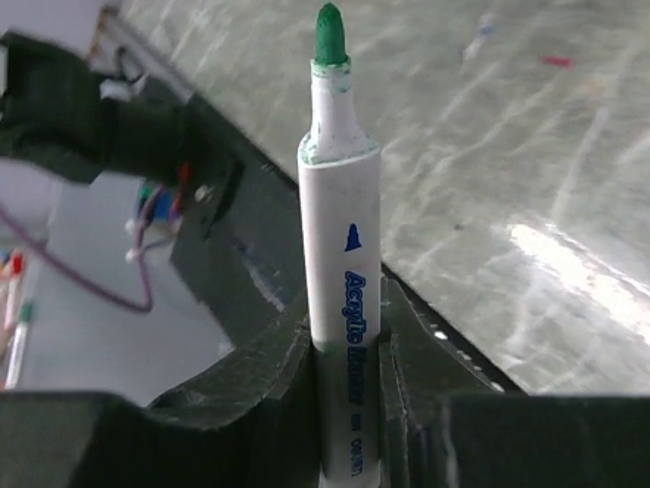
What's the distance from my viewpoint to the surface at [217, 167]?
A) 3942 millimetres B) 1899 millimetres C) 441 millimetres D) 915 millimetres
-> C
depth of the surface at [128, 180]
A) 588 millimetres B) 312 millimetres
-> A
How far away from the viewer does the surface at [106, 67] sit?
A) 1794 millimetres B) 2951 millimetres C) 1091 millimetres D) 663 millimetres
-> D
